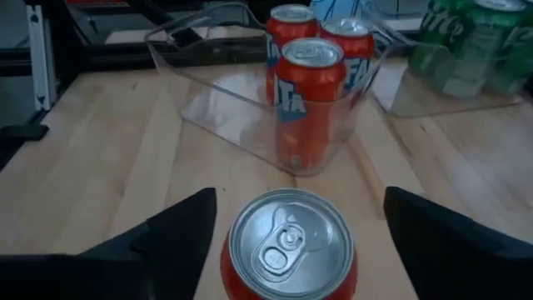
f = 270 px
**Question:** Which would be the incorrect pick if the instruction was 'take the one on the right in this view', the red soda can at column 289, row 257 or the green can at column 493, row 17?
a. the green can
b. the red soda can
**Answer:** b

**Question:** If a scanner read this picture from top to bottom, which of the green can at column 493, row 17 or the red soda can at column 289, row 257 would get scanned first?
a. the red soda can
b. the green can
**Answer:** b

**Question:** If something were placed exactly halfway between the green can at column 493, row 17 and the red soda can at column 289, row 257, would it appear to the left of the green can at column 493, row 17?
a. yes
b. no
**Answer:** a

